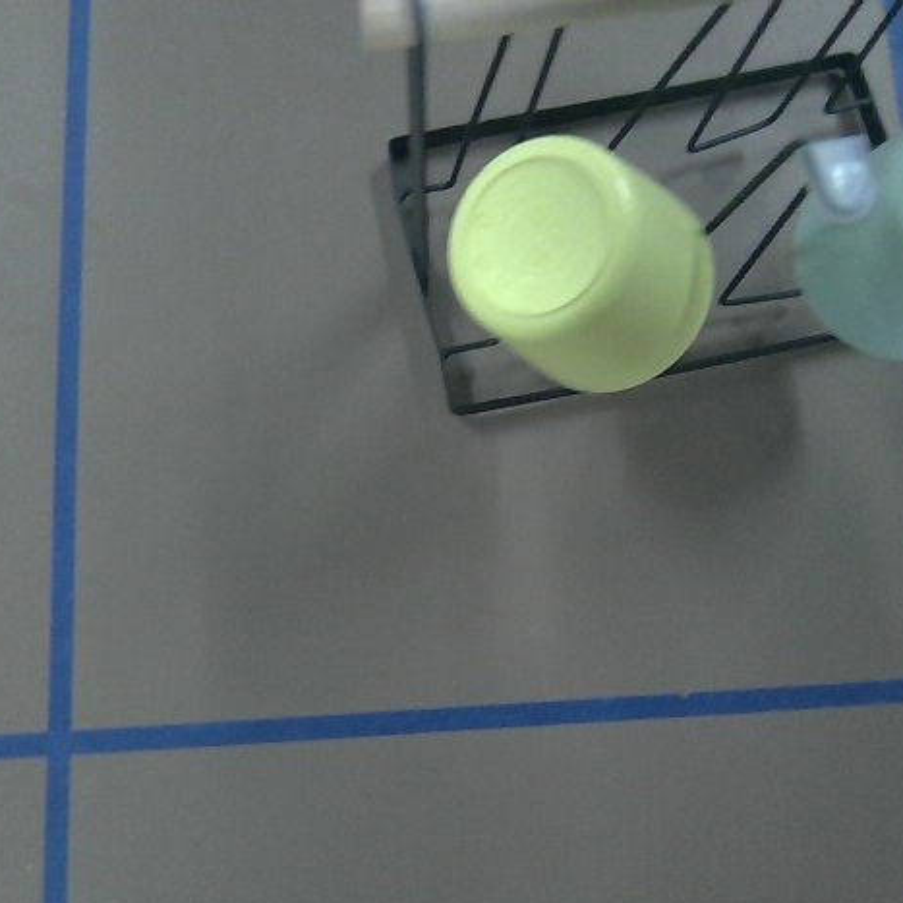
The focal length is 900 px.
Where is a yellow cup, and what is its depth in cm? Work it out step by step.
Pixel: (581, 262)
Edges: (514, 348), (648, 178)
Apparent span = √((648 - 514)² + (348 - 178)²) = 216 px
Real span ≈ 6.2 cm
Depth = focal length · real span / apparent span = 900 · 6.2 / 216 = 25.8 cm
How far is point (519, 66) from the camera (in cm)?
43.8
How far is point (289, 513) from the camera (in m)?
0.40
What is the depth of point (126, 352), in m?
0.41
